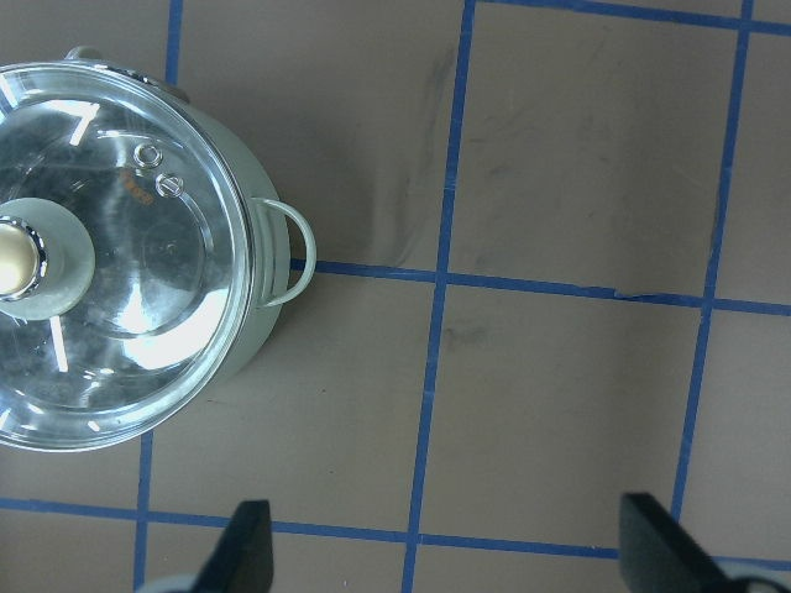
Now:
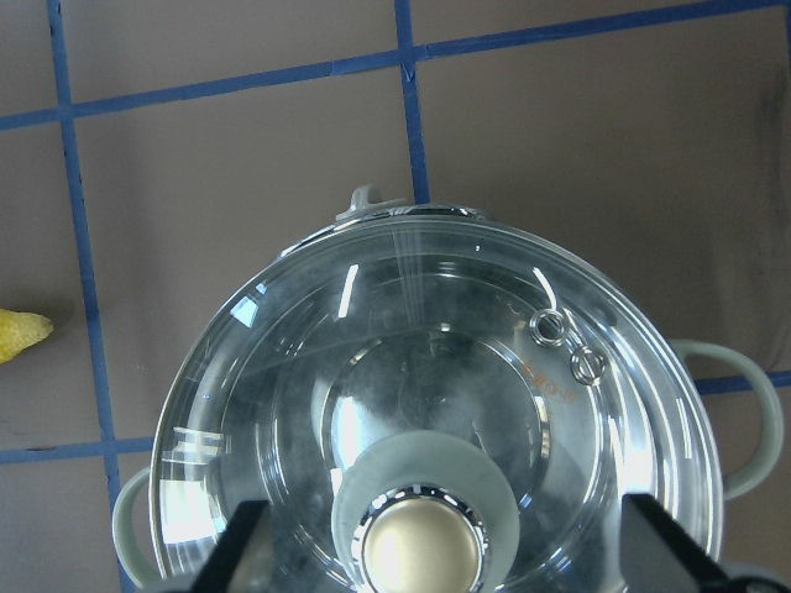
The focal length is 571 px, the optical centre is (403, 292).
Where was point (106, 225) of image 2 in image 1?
out of view
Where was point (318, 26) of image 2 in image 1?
out of view
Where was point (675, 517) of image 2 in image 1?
[232, 308]
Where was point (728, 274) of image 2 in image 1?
[384, 191]
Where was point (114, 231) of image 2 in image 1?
out of view
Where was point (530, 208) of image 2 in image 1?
[251, 108]
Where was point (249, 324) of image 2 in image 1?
out of view
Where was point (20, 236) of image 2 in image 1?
out of view
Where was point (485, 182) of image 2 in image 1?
[221, 80]
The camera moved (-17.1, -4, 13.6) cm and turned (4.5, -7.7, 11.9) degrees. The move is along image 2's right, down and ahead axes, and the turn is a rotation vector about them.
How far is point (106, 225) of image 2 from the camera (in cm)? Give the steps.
Same point in image 1: out of view, so can't triangulate
Depth ≈ 40.1 cm
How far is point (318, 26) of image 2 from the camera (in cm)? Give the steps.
Same point in image 1: out of view, so can't triangulate
Depth ≈ 38.2 cm
